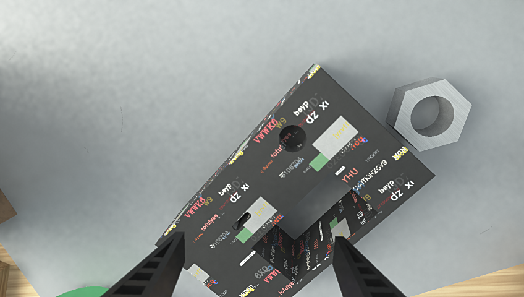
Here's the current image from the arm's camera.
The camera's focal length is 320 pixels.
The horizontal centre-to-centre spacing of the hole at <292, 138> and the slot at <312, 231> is 6 centimeters.
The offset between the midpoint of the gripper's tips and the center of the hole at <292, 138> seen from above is 5 centimeters.
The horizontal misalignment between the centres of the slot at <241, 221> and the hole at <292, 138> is 6 centimeters.
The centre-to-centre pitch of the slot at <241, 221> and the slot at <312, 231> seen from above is 4 centimeters.
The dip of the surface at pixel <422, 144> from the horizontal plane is 0 deg.
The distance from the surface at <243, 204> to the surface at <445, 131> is 13 centimeters.
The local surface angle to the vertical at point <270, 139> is 90 deg.
